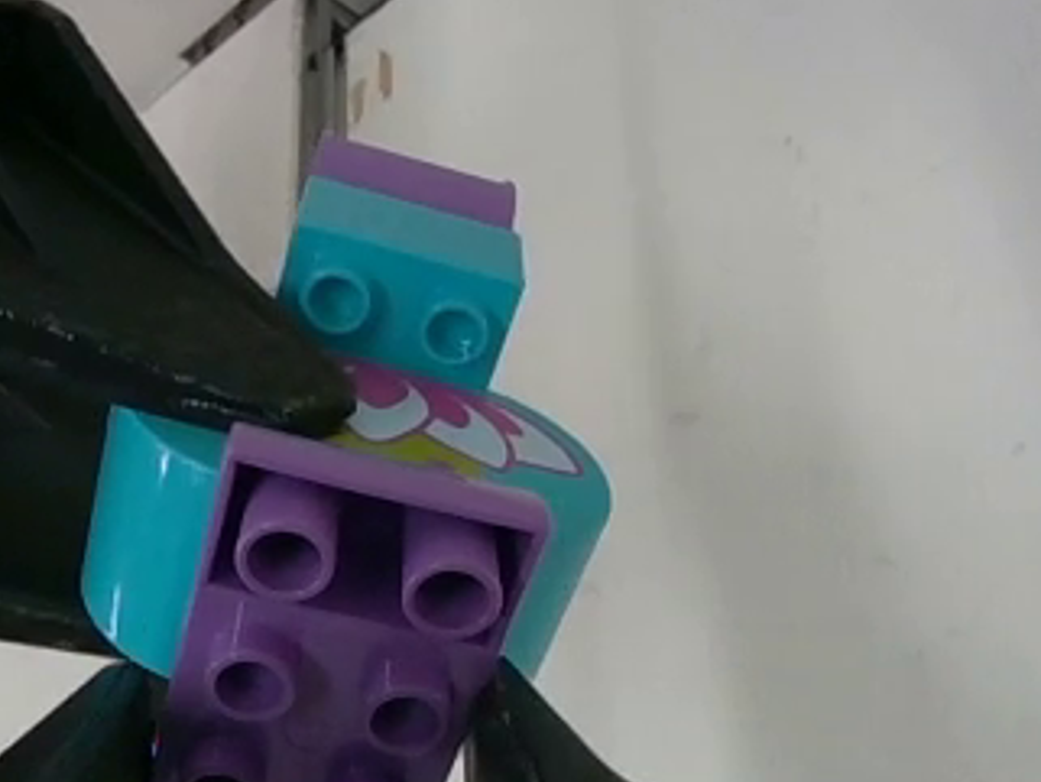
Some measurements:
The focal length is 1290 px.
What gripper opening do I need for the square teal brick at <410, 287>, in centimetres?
3.1 centimetres
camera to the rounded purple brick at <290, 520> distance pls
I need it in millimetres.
121 millimetres
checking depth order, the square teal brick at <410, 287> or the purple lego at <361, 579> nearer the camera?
the purple lego
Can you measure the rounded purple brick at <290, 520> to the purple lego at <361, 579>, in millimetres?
13 millimetres
